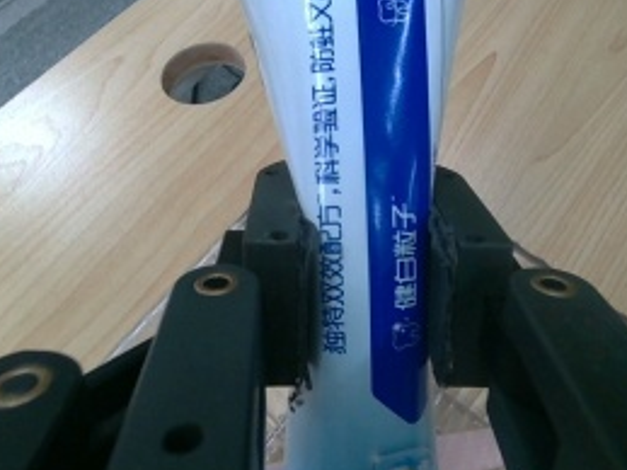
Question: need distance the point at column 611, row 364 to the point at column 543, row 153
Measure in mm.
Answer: 211 millimeters.

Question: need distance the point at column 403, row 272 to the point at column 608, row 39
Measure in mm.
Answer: 270 millimeters.

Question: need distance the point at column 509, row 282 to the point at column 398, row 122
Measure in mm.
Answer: 30 millimeters.

